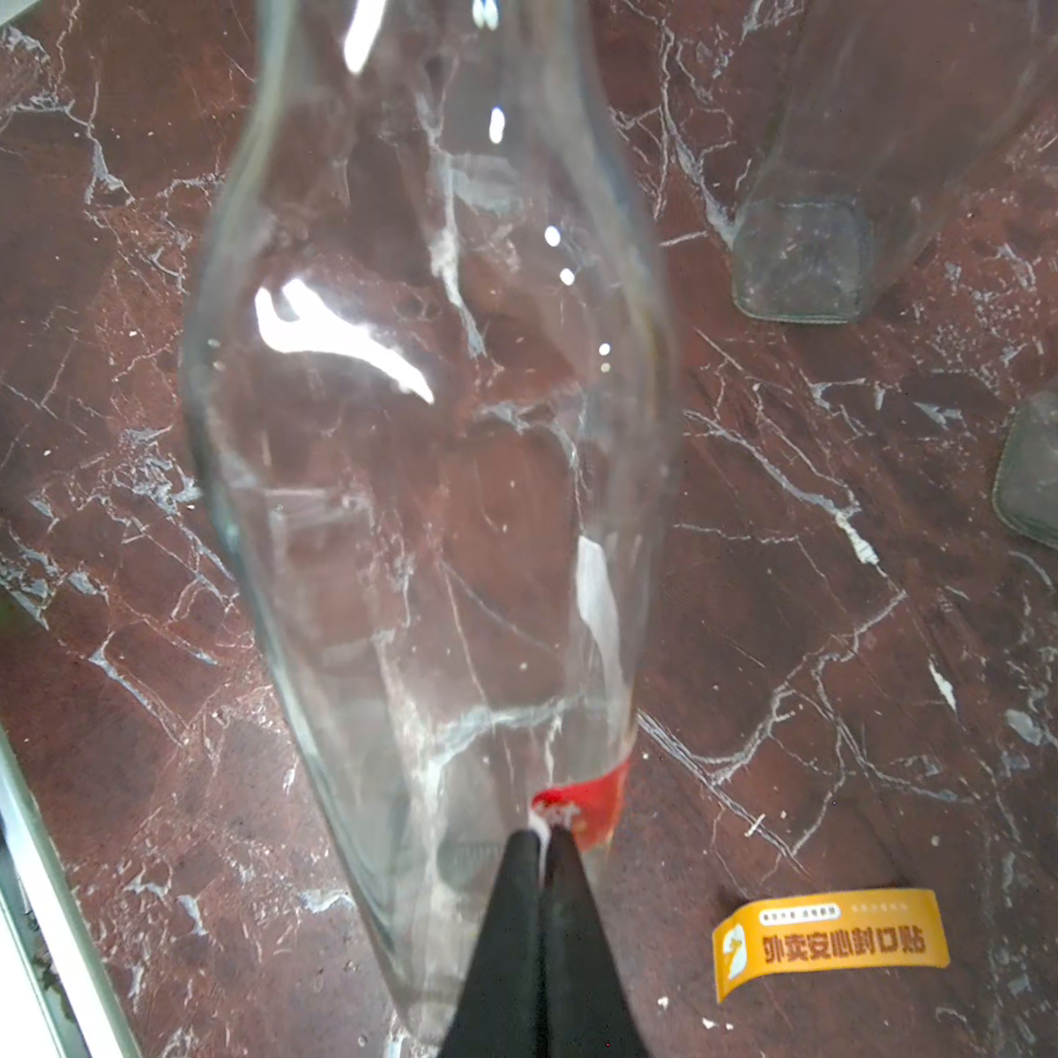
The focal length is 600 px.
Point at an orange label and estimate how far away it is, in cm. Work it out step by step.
Pixel: (870, 927)
Endpoints: (713, 955), (940, 920)
Apparent size = sqrt((940 - 713)^2 + (955 - 920)^2) = 230 px
Real size ≈ 7.4 cm
Depth = focal length * real size / apparent size = 600 * 7.4 / 230 = 19.3 cm
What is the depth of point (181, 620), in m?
0.233
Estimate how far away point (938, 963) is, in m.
0.189
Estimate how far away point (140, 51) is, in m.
0.284
